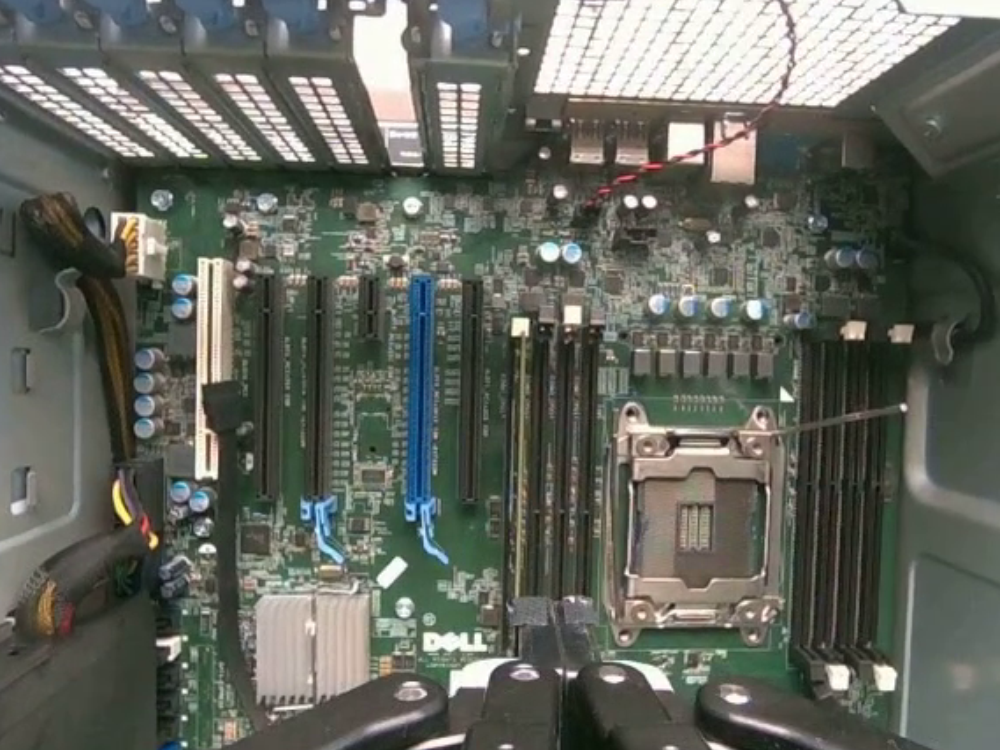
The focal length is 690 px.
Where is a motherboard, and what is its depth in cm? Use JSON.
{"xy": [514, 394], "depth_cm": 28.5}
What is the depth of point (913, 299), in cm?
29.7
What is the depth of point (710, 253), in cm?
29.2
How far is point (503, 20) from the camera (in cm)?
17.6
